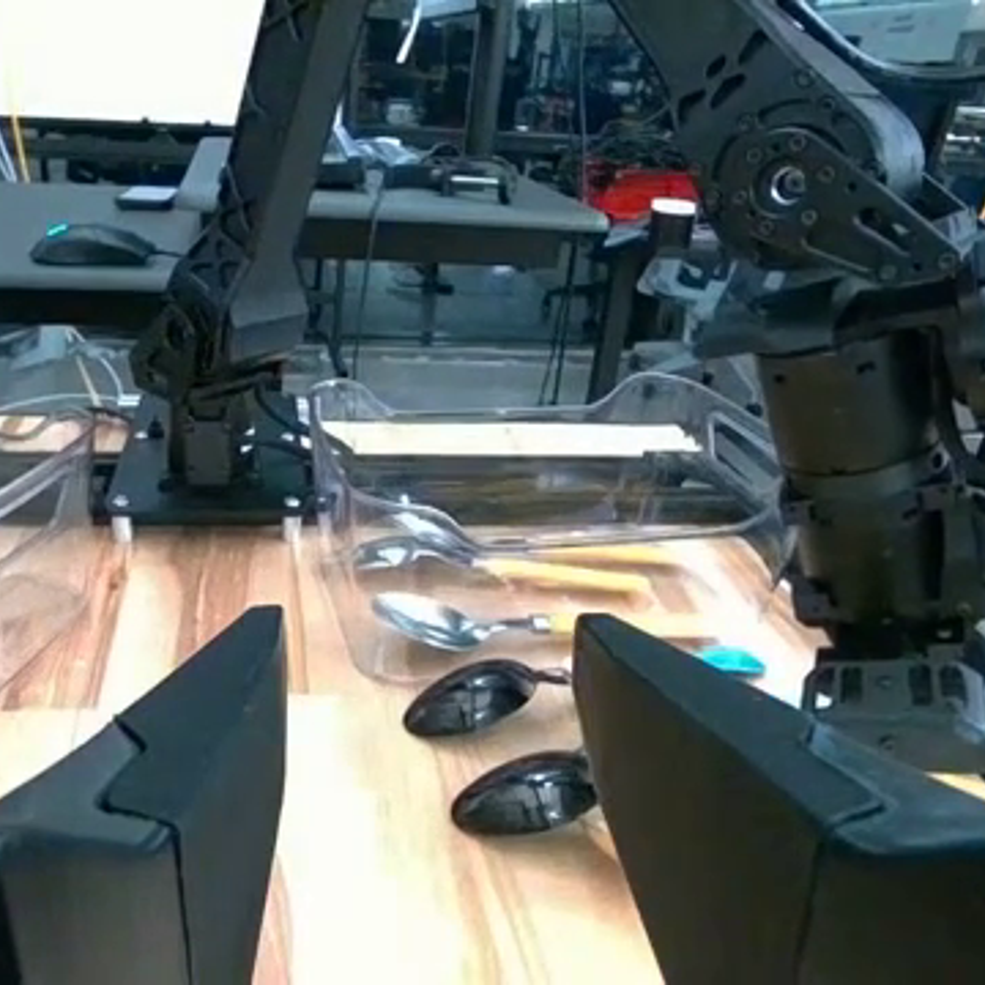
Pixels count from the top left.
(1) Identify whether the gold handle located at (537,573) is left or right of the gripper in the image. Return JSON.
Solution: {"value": "right"}
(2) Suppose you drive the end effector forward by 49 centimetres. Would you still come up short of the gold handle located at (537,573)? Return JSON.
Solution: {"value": false}
